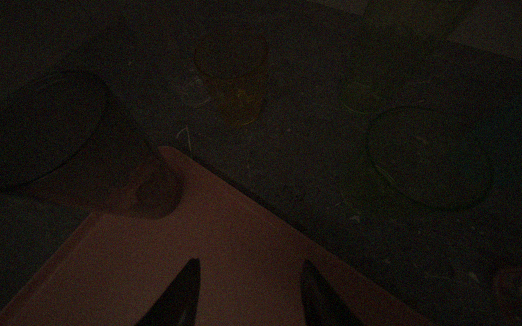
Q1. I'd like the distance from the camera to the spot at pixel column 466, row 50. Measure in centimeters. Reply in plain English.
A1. Around 29.7 cm.

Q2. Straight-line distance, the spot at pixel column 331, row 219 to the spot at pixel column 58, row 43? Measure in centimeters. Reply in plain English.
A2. Around 66.6 cm.

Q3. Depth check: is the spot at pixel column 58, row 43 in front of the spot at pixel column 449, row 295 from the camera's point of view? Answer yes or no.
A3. no

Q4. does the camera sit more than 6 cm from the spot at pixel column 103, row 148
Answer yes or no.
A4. yes

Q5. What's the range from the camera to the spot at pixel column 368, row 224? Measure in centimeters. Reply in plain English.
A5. Close to 20.4 cm.

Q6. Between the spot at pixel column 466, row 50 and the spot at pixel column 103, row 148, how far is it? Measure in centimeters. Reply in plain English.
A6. 50.4 cm

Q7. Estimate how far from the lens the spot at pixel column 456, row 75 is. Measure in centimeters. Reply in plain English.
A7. Somewhere near 27.9 cm.

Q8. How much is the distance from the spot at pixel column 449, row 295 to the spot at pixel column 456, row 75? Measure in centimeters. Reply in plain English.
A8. Somewhere around 29.3 cm.

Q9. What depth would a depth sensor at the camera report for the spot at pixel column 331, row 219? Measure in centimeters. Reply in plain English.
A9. Around 20.9 cm.

